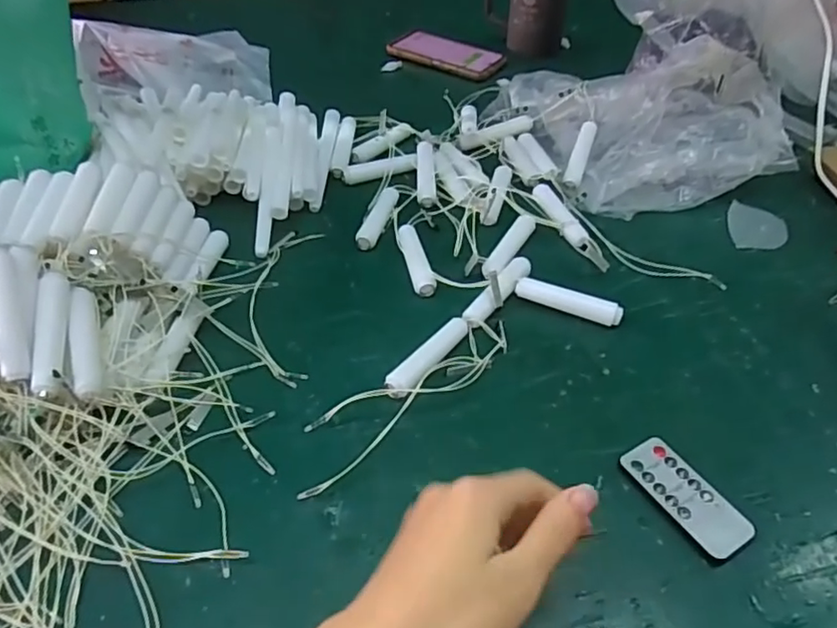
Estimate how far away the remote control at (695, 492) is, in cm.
39.4
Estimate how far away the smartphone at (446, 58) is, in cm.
88.5
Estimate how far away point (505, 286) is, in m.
0.516
